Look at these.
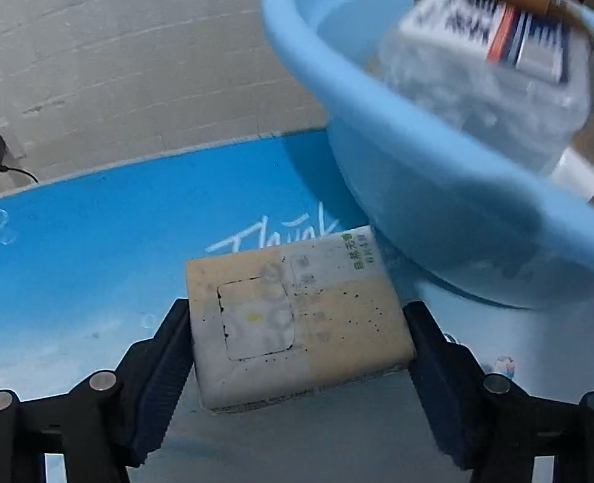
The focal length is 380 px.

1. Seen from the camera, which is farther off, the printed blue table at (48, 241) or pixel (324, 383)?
The printed blue table at (48, 241)
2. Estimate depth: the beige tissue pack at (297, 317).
104 millimeters
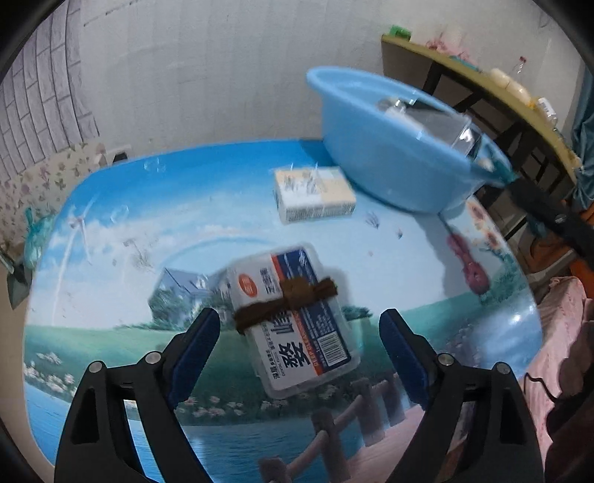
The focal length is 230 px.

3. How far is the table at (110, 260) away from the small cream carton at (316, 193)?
185 millimeters
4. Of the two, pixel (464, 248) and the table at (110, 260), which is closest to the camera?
The table at (110, 260)
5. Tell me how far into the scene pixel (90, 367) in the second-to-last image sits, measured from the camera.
135 millimeters
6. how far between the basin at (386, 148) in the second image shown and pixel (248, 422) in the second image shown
211 millimeters
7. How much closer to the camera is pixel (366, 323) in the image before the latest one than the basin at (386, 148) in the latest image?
54 millimeters
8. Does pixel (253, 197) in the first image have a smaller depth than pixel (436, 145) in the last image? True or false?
False
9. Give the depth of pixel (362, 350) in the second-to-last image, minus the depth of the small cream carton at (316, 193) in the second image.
-82 millimeters
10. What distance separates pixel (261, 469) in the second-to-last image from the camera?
117 millimeters
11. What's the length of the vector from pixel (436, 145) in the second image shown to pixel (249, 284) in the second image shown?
146 millimeters
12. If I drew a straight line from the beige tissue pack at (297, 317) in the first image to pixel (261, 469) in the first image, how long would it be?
63 millimeters
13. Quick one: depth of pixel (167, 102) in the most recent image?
478 millimeters
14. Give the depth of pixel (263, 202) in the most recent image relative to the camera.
199 millimeters
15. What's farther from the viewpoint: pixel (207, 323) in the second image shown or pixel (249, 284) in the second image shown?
Pixel (249, 284) in the second image shown
